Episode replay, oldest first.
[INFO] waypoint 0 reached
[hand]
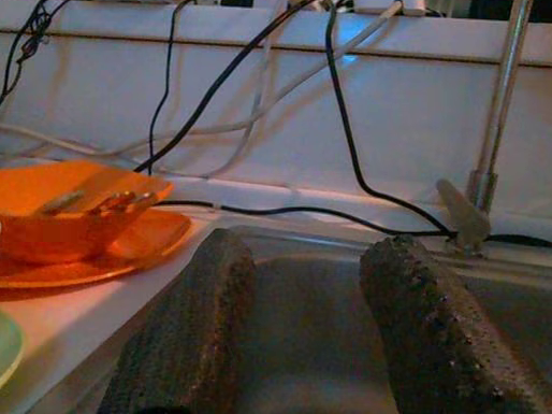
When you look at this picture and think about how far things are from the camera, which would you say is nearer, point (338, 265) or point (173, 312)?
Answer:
Point (338, 265) and point (173, 312) differ in depth, and the closer of them is point (173, 312).
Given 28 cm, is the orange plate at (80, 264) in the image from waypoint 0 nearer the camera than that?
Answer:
no
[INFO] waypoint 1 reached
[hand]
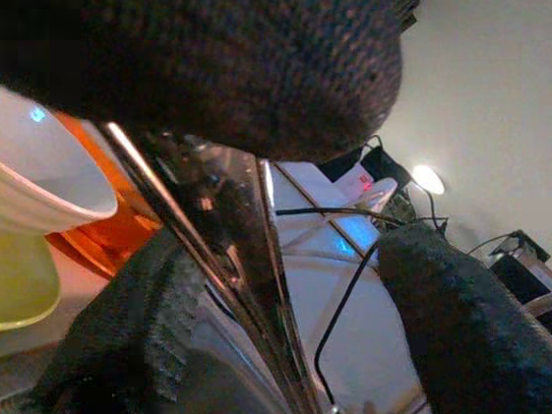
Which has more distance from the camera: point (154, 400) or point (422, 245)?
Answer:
Measured from the camera, the farther of point (422, 245) and point (154, 400) is point (422, 245).
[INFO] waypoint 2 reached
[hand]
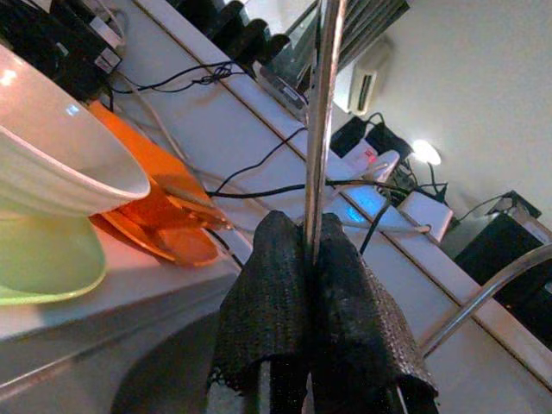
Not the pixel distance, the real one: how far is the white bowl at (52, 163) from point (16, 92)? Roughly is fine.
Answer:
The Euclidean distance from the white bowl at (52, 163) to point (16, 92) measures 12 cm.
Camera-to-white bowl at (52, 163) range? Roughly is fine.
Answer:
The depth of the white bowl at (52, 163) is 16 cm.
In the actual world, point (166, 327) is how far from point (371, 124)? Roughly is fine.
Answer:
In the real scene, point (166, 327) and point (371, 124) are separated by 50 cm, point to point.
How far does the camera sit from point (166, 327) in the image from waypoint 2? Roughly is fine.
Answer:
Point (166, 327) in the image from waypoint 2 has a depth from the camera of 26 cm.
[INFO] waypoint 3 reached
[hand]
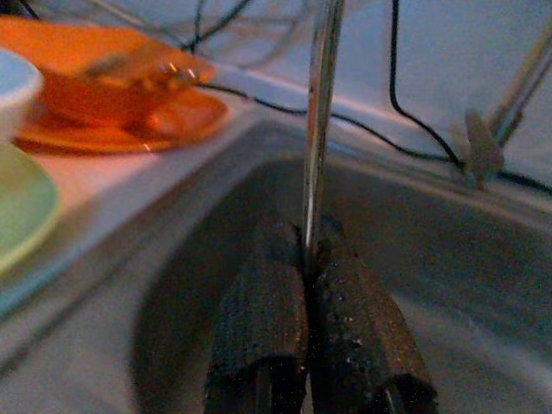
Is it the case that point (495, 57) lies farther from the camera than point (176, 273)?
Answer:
yes
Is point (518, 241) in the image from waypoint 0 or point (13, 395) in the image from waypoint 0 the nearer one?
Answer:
Depth-wise, of point (518, 241) in the image from waypoint 0 and point (13, 395) in the image from waypoint 0, the nearer is point (13, 395) in the image from waypoint 0.
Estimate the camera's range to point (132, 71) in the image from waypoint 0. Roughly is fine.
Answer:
Point (132, 71) in the image from waypoint 0 lies at roughly 52 cm from the camera.
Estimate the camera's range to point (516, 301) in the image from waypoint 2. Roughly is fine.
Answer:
Along the camera's viewing axis, point (516, 301) in the image from waypoint 2 is 56 cm out.
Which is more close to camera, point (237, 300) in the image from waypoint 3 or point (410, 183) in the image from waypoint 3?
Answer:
The nearer to the camera, of point (237, 300) in the image from waypoint 3 and point (410, 183) in the image from waypoint 3, is point (237, 300) in the image from waypoint 3.
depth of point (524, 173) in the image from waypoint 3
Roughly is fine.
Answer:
Point (524, 173) in the image from waypoint 3 appears at a camera distance of 43 cm.
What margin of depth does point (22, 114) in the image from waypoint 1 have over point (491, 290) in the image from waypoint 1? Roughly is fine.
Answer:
The depth of point (22, 114) in the image from waypoint 1 exceeds that of point (491, 290) in the image from waypoint 1 by 18 cm.
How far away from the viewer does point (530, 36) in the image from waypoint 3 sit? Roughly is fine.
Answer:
The camera sees point (530, 36) in the image from waypoint 3 at a depth of 36 cm.
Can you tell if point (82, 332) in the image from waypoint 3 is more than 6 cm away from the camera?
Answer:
yes
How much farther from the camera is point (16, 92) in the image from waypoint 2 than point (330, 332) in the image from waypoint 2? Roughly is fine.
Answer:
Along the optical axis, point (16, 92) in the image from waypoint 2 is offset behind point (330, 332) in the image from waypoint 2 by 17 cm.
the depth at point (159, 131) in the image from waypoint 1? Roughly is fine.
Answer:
Along the camera's viewing axis, point (159, 131) in the image from waypoint 1 is 5 cm out.
